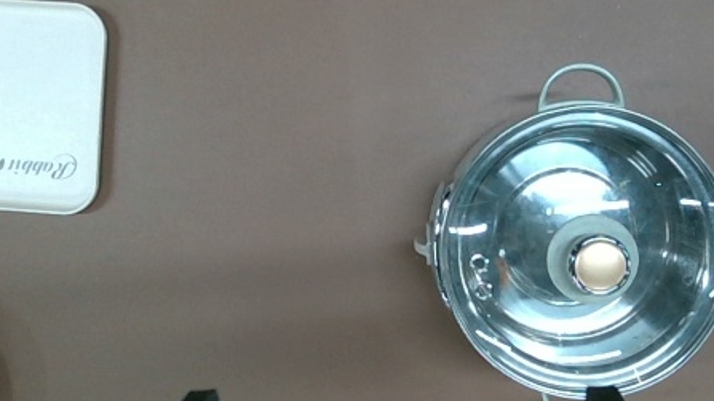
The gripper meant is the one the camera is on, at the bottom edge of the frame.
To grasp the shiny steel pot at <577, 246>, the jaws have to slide right.
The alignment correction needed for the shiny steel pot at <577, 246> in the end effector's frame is 11.3 cm right and 3.0 cm down.
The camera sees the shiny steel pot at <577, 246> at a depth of 46.3 cm.
